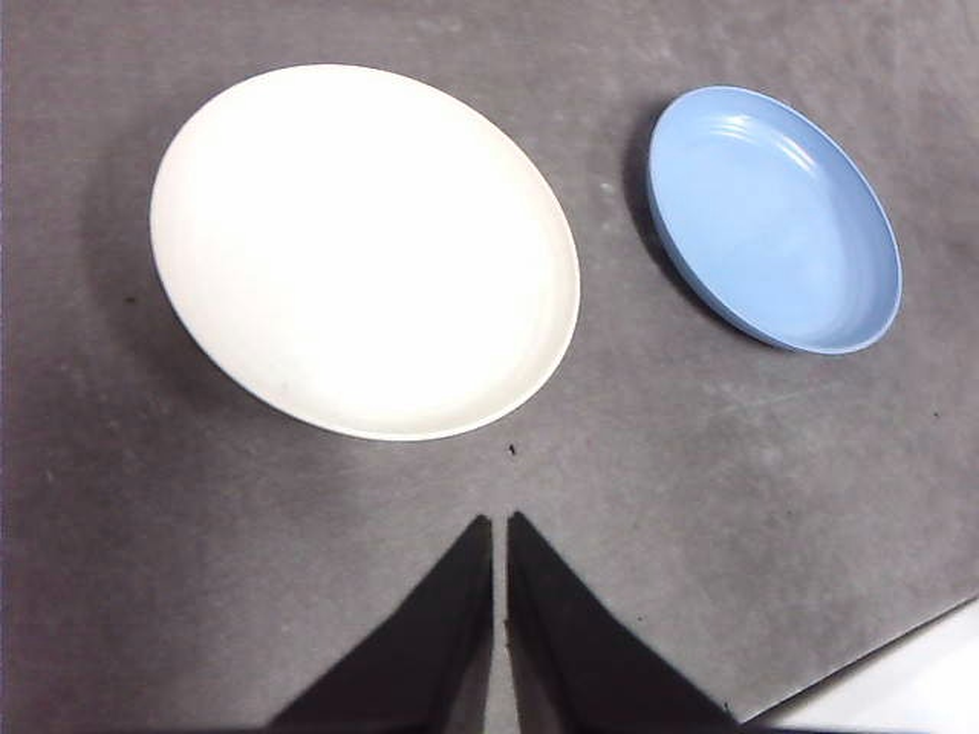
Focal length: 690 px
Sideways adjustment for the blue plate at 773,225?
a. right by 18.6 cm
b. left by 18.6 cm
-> a
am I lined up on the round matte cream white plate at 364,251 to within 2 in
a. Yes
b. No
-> b
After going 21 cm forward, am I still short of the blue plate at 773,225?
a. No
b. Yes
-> b
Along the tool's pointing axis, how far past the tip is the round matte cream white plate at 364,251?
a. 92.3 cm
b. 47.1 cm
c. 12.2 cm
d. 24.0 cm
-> d
